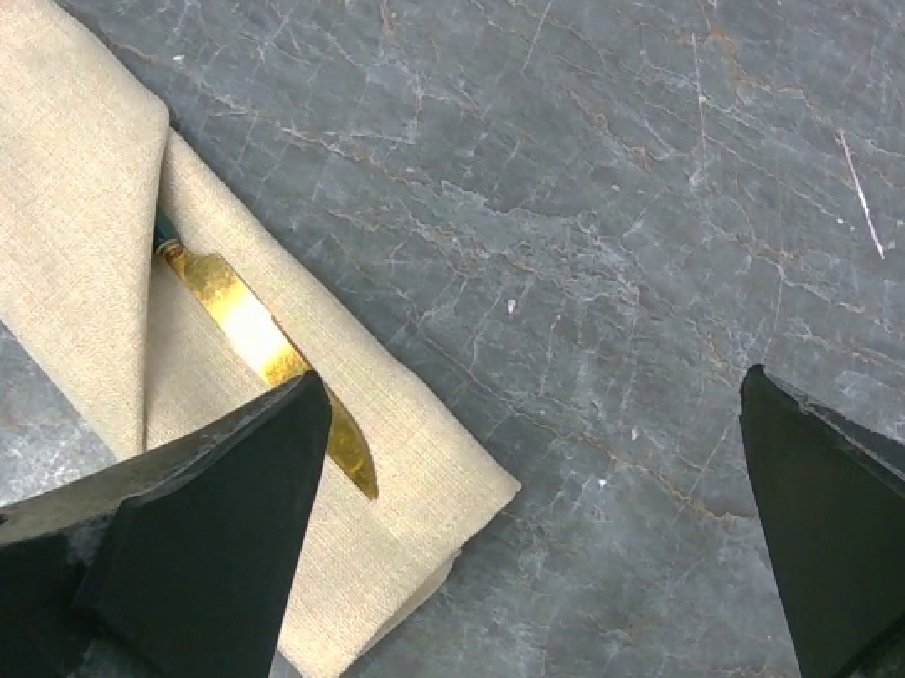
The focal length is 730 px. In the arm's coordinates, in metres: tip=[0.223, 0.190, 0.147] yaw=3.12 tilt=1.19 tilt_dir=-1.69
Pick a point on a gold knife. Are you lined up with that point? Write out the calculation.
Gold knife: at (262, 347)
Going straight down, the gripper lands at: (460, 446)
Gap right in the picture ≈ -0.071 m
Gap up in the picture ≈ 0.033 m
Picture right, in the arm's axes = (cos(yaw), sin(yaw)) = (cos(3.12), sin(3.12)) = (-1.000, 0.022)
Picture up, in the arm's axes = (-sin(yaw), cos(yaw)) = (-0.022, -1.000)
Move = gap right × picture right + gap up × picture up = -0.071 × (-1.000, 0.022) + 0.033 × (-0.022, -1.000) = (0.070, -0.035) m
New position = tip + move = (0.223, 0.190) + (0.070, -0.035) = (0.293, 0.155) m
Distance to move = √(0.070² + (-0.035)²) = 0.078 m
Lined up (within 0.02 m)? 0.078 ≥ 0.02, so no
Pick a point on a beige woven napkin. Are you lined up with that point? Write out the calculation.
Beige woven napkin: at (19, 188)
Going straight down, the gripper lands at: (460, 446)
Gap right in the picture ≈ -0.153 m
Gap up in the picture ≈ 0.082 m
Picture right, in the arm's axes = (cos(yaw), sin(yaw)) = (cos(3.12), sin(3.12)) = (-1.000, 0.022)
Picture up, in the arm's axes = (-sin(yaw), cos(yaw)) = (-0.022, -1.000)
Move = gap right × picture right + gap up × picture up = -0.153 × (-1.000, 0.022) + 0.082 × (-0.022, -1.000) = (0.151, -0.085) m
New position = tip + move = (0.223, 0.190) + (0.151, -0.085) = (0.374, 0.105) m
Distance to move = √(0.151² + (-0.085)²) = 0.173 m
Lined up (within 0.02 m)? 0.173 ≥ 0.02, so no
